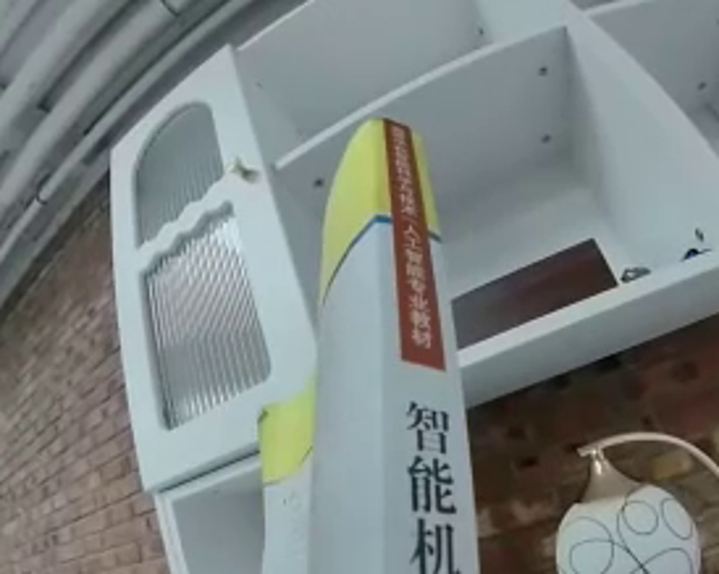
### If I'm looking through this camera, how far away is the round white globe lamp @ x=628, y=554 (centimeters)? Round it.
23

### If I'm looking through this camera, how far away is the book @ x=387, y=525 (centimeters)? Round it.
6

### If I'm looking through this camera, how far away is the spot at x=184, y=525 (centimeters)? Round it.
42

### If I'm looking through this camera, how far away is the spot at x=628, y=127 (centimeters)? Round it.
43

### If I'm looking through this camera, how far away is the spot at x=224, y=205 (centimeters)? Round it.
53

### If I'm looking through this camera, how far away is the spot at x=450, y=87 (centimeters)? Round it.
50

